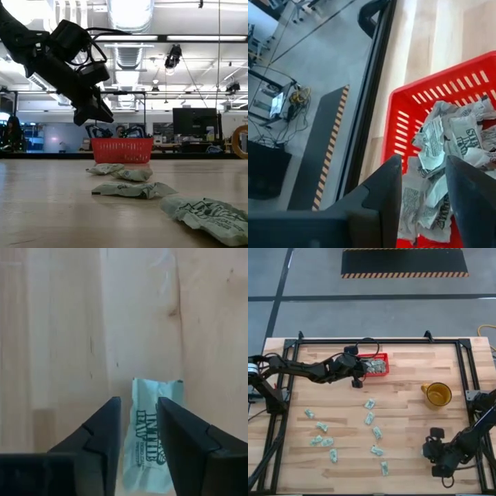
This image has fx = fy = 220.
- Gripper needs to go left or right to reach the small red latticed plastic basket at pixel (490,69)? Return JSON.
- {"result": "right"}
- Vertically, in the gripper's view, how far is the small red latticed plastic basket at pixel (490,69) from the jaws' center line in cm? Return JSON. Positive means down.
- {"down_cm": -3.7}
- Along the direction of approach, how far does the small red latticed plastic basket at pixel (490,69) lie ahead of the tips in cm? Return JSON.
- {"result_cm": 8.9}
